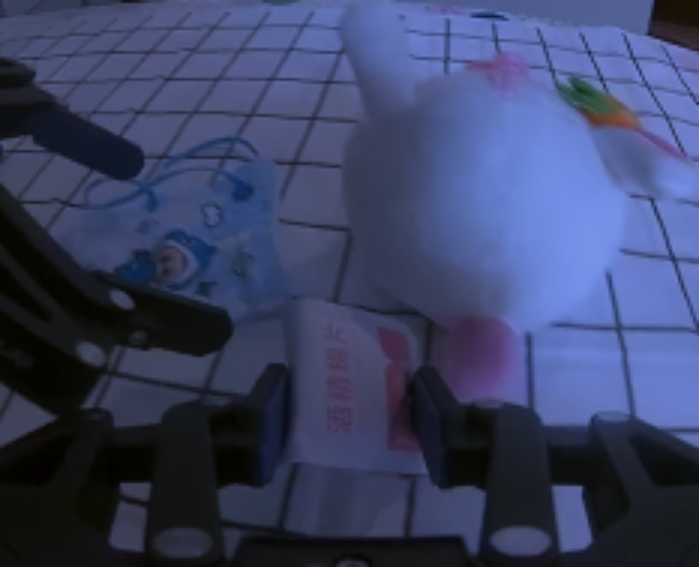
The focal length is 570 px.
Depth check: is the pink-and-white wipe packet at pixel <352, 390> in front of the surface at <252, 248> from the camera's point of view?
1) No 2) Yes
2
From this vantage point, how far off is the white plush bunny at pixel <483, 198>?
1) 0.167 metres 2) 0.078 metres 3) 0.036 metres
1
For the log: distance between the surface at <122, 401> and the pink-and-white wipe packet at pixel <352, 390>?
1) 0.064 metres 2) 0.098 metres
2
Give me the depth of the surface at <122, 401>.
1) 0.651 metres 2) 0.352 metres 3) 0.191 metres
3
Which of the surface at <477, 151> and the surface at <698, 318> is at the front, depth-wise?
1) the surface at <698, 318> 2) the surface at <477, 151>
2
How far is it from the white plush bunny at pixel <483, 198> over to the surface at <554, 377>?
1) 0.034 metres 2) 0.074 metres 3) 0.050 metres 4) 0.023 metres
2
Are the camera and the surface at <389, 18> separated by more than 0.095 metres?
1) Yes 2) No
1
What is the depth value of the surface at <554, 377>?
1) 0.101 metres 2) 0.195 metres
2
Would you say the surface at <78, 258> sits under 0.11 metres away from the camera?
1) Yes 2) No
2
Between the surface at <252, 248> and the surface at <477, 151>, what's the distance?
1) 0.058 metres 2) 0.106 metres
2
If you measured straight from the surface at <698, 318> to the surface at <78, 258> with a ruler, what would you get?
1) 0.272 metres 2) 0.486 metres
1
